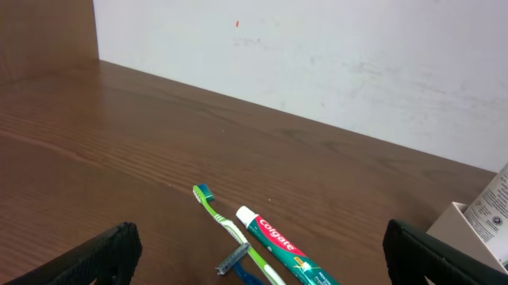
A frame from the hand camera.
Q: If a tool sits on the right side of the toothpaste tube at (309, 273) in the camera's view and pushes it sideways, will the toothpaste tube move away from the gripper?
Options: no | yes
A: no
Q: If the toothpaste tube slid straight away from the gripper, which way would it move across this image, right or left?
Options: right | left
A: right
